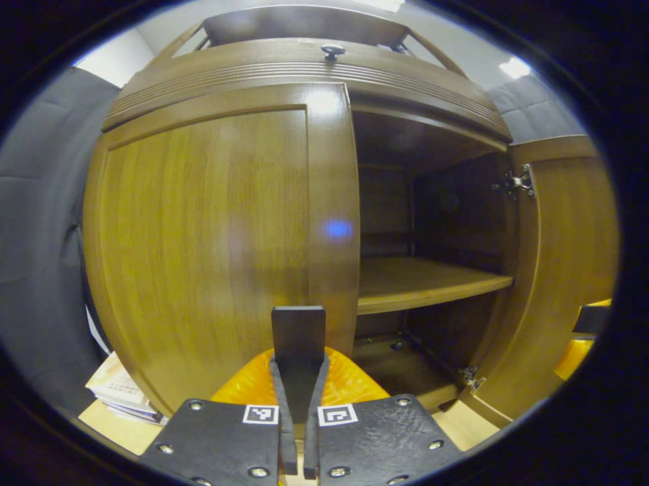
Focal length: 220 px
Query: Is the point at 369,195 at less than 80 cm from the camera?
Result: yes
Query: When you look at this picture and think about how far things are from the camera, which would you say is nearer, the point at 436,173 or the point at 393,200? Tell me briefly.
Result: The point at 436,173 is nearer the lens.
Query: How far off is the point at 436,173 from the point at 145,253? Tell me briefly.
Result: 55.5 cm
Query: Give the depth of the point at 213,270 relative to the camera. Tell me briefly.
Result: Close to 13.8 cm.
